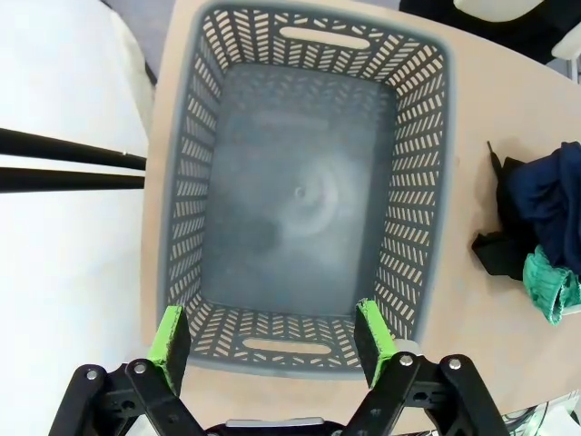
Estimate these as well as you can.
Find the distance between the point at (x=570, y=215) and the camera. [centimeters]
about 25.2cm
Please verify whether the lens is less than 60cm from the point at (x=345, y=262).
yes
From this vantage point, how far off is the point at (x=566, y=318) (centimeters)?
about 41.7cm
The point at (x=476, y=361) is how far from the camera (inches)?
about 16.0in
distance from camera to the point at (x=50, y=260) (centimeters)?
about 54.2cm
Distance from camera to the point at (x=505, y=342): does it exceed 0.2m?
yes
